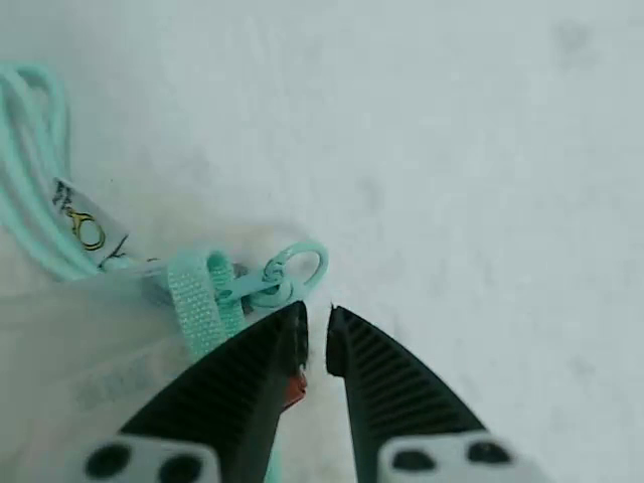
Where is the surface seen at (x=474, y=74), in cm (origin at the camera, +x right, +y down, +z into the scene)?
(5.0, -5.8, 15.9)

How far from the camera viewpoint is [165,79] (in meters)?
0.17

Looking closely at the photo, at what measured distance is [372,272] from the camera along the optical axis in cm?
16.9

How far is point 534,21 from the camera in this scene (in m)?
0.16

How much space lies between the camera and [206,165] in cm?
16.9

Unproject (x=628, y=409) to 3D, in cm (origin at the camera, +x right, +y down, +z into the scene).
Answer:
(11.2, 6.3, 17.1)

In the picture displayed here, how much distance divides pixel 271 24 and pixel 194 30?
27 mm

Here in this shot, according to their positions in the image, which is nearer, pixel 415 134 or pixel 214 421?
pixel 214 421

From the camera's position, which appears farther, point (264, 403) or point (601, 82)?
point (601, 82)

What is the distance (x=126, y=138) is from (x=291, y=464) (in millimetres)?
141

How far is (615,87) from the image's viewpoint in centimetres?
15.6

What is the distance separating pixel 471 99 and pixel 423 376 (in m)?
0.10

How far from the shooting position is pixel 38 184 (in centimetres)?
17.3

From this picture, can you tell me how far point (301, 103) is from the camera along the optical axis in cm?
16.3

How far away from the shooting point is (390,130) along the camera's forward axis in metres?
0.16

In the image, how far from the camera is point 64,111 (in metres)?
0.17

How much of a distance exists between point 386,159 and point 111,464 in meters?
0.12

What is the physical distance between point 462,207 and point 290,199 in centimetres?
6.3

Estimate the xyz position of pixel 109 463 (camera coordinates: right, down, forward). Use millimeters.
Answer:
(-36, 36, 74)

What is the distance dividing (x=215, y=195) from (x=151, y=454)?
0.11m

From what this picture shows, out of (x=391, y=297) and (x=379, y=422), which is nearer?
(x=379, y=422)
